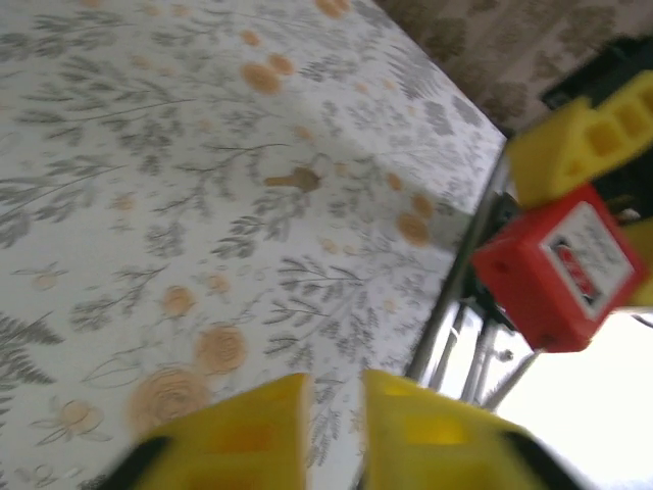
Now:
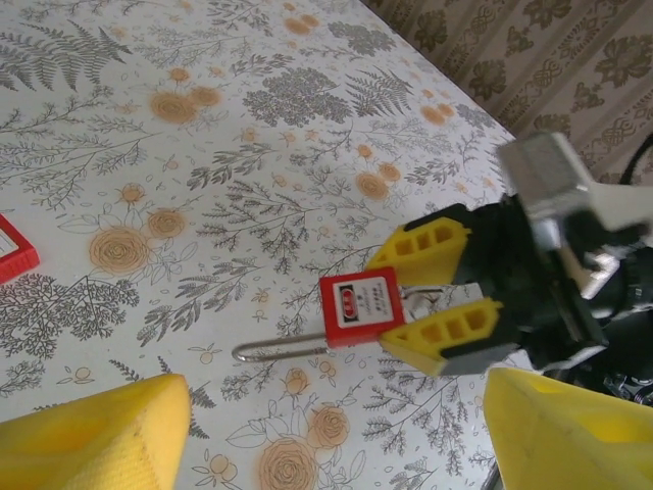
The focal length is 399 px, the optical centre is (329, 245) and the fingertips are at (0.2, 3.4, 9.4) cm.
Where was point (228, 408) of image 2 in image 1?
[82, 342]
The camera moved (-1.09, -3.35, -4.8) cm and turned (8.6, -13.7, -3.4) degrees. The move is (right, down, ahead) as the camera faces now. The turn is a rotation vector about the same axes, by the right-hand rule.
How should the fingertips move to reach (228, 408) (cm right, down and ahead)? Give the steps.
Same point in image 1: (82, 342)
Lens distortion: small
With the camera's turn undone = (82, 342) rotated by (-8.6, 13.7, 3.4) degrees = (185, 382)
Disparity in x = 185 - 228 = -43 px
Pixels from centre = 185 - 329 = -144 px
Depth = (focal length * move right - pixels from centre * move ahead) / disparity = (399 * (-1.09) - (-144) * (-4.8)) / (-43) = (-434.91 - 691.2) / (-43) = -1126.11 / (-43) = 26.2 cm
Right of the camera: about -6.8 cm
Down from the camera: about 10.8 cm
Offset = (right, down, depth) - fingertips = (-6.8, 10.8, 26.2) - (0.2, 3.4, 9.4) = (-7.0, 7.4, 16.8) cm
Would the fingertips close on that exact spot? no
